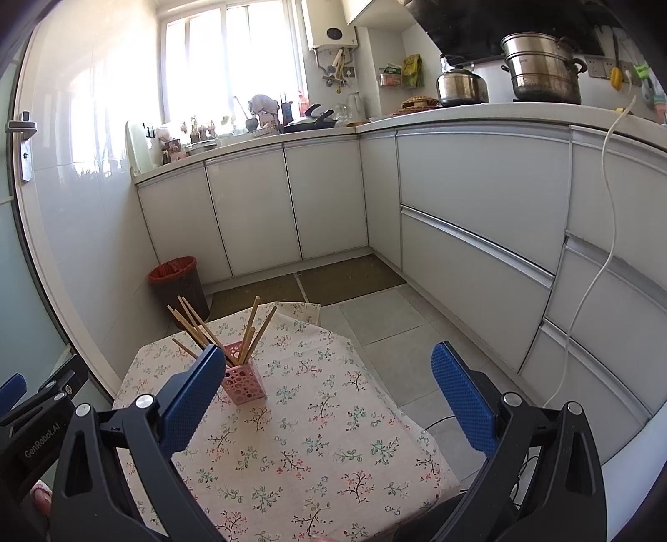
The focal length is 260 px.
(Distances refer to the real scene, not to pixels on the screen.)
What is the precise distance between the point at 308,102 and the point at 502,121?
5.009 ft

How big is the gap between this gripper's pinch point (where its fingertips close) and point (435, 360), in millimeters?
53

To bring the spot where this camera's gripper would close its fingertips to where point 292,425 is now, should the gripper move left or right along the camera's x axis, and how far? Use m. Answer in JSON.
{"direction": "left", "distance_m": 0.066}

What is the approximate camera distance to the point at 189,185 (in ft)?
3.58

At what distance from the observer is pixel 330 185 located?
4.298ft

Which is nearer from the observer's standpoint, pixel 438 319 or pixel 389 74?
pixel 438 319

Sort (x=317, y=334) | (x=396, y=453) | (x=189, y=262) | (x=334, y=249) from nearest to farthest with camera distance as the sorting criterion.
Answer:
1. (x=396, y=453)
2. (x=317, y=334)
3. (x=189, y=262)
4. (x=334, y=249)

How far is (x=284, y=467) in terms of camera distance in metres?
0.32

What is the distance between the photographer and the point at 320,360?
1.768 feet

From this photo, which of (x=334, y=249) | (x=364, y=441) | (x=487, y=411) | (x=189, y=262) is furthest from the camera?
(x=334, y=249)

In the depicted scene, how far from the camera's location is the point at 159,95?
1229 mm

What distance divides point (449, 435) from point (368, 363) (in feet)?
1.24

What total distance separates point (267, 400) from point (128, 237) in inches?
39.47

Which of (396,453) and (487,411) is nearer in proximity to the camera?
(487,411)

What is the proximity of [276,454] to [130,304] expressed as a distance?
90.2cm

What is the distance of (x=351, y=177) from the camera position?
1318 mm

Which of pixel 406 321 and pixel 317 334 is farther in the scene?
pixel 406 321

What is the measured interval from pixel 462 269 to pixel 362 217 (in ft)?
2.59

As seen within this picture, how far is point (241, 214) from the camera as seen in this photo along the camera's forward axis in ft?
4.08

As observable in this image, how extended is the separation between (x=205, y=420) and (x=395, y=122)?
3.587 feet

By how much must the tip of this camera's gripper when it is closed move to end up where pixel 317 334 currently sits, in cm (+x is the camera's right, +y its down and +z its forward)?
(-2.9, 10.8, 49.1)

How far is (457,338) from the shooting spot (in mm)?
862

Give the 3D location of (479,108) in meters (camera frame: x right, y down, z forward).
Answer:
(0.370, -0.412, 0.453)

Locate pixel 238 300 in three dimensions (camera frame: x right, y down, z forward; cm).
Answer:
(-48.8, 13.4, 131.5)

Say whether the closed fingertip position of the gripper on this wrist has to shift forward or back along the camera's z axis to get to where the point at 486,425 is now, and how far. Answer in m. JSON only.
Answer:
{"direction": "back", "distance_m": 0.072}

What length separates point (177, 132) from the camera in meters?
1.38

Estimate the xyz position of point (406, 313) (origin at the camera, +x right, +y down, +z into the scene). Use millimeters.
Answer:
(329, 161, 1050)
